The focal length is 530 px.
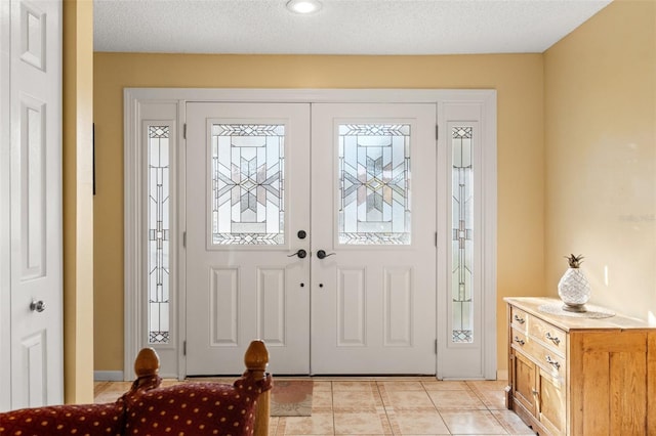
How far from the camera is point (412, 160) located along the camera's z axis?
4.00 meters

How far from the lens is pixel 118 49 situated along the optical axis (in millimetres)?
3889

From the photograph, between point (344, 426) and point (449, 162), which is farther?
point (449, 162)

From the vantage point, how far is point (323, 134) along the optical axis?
4.00 meters

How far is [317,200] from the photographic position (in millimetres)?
3998

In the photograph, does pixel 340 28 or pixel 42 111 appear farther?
pixel 340 28

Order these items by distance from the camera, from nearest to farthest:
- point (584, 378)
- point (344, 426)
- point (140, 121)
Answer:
1. point (584, 378)
2. point (344, 426)
3. point (140, 121)

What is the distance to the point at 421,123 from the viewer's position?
4000mm

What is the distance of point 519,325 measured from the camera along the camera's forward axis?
327cm

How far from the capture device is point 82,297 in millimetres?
2412

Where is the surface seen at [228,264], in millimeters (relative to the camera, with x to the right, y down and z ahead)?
(-752, 351, 4008)

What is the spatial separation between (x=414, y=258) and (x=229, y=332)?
1.51 meters

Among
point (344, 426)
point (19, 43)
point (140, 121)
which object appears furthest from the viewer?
point (140, 121)

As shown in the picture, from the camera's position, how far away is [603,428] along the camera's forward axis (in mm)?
2516

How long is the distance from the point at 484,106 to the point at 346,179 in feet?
3.81

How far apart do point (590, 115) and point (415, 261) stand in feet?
5.08

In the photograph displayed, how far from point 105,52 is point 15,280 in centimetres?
249

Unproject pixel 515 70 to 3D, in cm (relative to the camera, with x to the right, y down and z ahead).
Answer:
(140, -111, 399)

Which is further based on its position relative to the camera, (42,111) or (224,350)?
(224,350)

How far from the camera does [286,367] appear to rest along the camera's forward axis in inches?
158

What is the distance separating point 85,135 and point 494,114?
9.31ft

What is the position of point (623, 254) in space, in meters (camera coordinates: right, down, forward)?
(1.62, 0.20, 2.92)

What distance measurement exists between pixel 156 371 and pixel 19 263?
104cm
